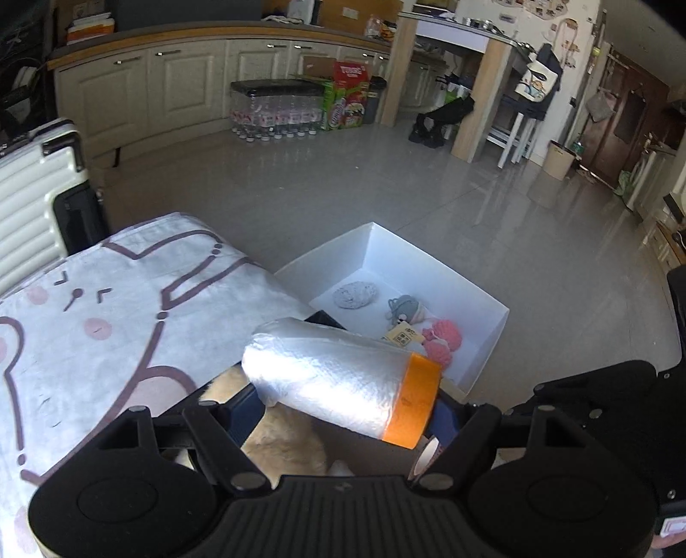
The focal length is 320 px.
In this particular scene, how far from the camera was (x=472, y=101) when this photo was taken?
1.252 m

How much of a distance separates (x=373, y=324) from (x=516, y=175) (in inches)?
62.99

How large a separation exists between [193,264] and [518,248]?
94.9cm

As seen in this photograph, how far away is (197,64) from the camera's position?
35.45 inches

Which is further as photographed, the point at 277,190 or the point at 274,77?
the point at 274,77

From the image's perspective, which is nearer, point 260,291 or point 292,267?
point 260,291

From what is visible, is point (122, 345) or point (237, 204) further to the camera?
point (237, 204)

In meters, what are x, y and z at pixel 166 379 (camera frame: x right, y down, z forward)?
(-0.164, 0.063, 0.264)

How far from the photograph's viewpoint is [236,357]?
0.971 ft

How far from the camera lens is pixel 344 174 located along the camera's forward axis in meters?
1.049

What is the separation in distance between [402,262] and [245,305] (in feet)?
1.171

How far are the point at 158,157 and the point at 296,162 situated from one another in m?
0.554

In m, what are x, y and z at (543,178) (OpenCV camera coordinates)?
(1.358, -0.903, 1.713)

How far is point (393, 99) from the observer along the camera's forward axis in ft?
5.079

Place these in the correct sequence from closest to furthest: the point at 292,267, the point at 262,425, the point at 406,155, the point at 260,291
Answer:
the point at 262,425 < the point at 260,291 < the point at 292,267 < the point at 406,155

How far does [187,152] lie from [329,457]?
1.248 metres

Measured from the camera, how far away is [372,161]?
1186 mm

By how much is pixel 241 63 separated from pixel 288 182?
2.430ft

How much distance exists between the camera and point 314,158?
1119 millimetres

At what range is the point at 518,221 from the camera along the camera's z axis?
1071mm

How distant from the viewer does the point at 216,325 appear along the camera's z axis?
317mm

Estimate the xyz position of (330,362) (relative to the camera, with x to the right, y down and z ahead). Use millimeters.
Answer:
(-4, 20, 126)

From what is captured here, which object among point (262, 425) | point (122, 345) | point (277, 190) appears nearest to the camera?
point (262, 425)
